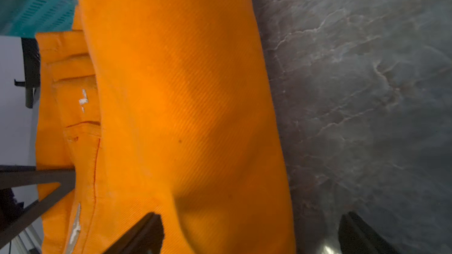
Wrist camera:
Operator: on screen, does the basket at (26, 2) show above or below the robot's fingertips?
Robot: In the picture, the basket at (26, 2) is above the robot's fingertips.
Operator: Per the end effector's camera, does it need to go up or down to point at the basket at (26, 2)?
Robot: In the picture, up.
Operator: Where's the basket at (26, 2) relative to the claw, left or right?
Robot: The answer is left.
